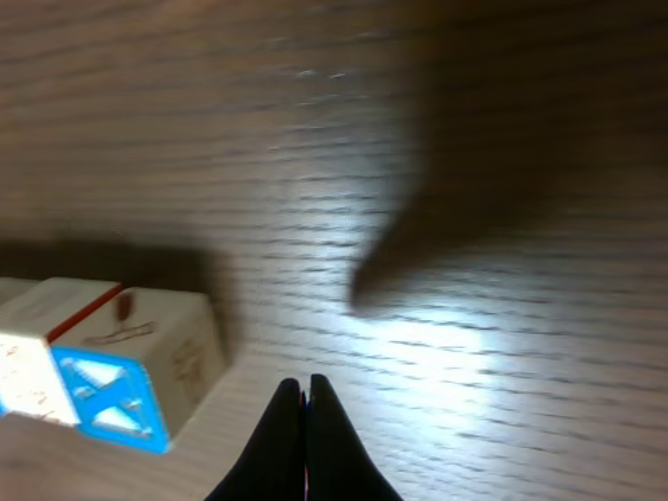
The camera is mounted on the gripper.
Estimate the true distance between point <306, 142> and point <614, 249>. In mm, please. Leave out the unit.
62
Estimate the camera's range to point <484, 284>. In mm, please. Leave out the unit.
98
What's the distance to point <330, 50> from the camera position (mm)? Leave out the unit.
87
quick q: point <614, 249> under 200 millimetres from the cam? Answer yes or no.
Yes.
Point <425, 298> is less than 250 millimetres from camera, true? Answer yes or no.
Yes.
